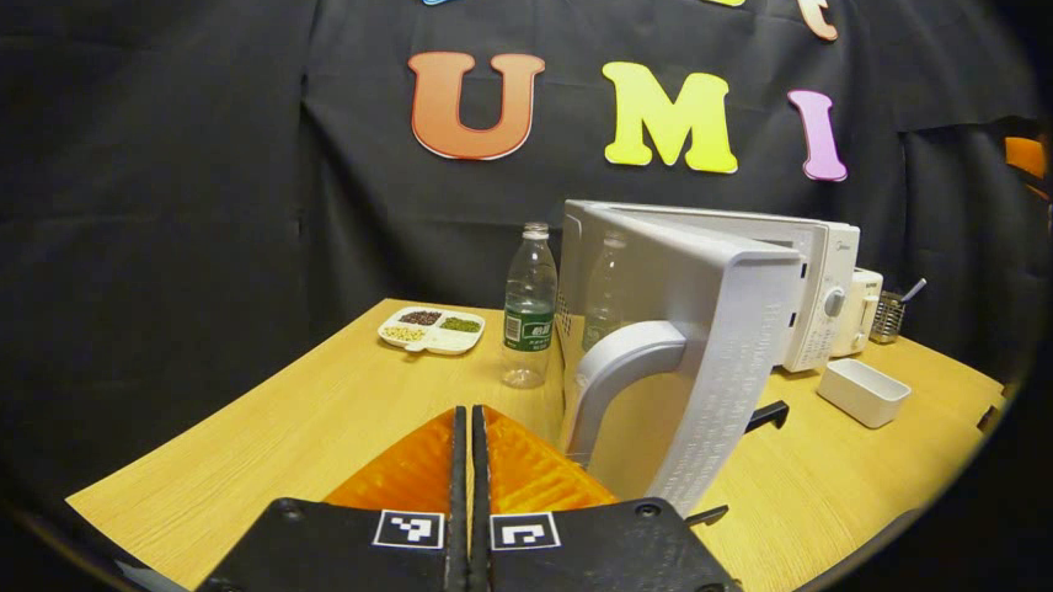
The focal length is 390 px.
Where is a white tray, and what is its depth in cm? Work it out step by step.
Pixel: (439, 339)
Edge pixels: (379, 326), (482, 332)
Apparent span = √((482 - 379)² + (332 - 326)²) = 103 px
True span ≈ 15.8 cm
Depth = focal length · true span / apparent span = 390 · 15.8 / 103 = 59.8 cm
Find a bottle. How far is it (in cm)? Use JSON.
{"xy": [532, 271], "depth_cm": 44.1}
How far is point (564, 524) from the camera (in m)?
0.06
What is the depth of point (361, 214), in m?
0.85
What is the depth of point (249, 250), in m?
0.69
